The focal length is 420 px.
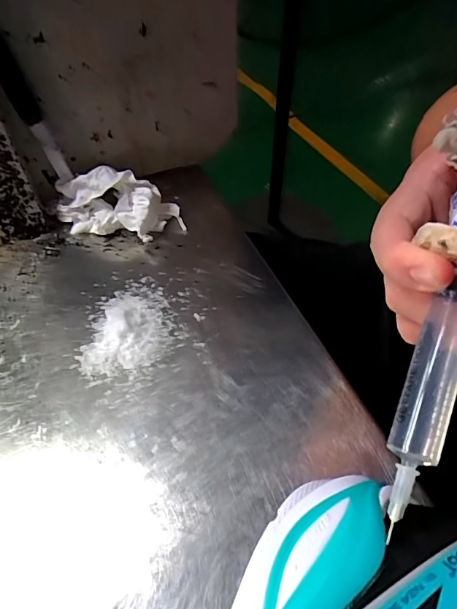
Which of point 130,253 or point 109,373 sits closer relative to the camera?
point 109,373

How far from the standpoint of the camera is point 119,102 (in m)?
0.353

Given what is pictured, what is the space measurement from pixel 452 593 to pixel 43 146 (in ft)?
1.187

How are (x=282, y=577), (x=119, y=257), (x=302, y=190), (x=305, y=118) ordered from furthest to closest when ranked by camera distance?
(x=302, y=190) → (x=305, y=118) → (x=119, y=257) → (x=282, y=577)

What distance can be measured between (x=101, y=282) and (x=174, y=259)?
6.1 cm

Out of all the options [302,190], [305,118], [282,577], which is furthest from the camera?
[302,190]

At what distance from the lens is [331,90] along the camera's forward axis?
1165mm

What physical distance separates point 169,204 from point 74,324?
0.454ft

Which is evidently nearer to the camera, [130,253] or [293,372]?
[293,372]

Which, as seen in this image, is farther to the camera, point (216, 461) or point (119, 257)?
point (119, 257)

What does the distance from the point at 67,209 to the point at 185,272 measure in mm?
117

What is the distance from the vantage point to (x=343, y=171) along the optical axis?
146.7cm

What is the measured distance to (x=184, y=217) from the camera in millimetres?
371

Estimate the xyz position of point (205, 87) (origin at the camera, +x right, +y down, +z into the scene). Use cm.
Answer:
(-2.1, -19.5, 37.6)

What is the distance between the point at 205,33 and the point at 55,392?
29.8cm

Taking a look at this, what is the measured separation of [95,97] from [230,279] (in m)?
0.185

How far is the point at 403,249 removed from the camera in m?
0.152

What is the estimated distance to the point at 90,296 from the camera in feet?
1.044

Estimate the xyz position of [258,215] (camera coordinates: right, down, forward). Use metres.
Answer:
(0.099, -0.292, 1.366)

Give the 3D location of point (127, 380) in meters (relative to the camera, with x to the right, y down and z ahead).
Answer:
(-0.065, 0.049, 0.271)

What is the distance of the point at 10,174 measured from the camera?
0.318 m

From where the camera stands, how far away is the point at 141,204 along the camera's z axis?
341 mm

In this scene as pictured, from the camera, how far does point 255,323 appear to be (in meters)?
0.301
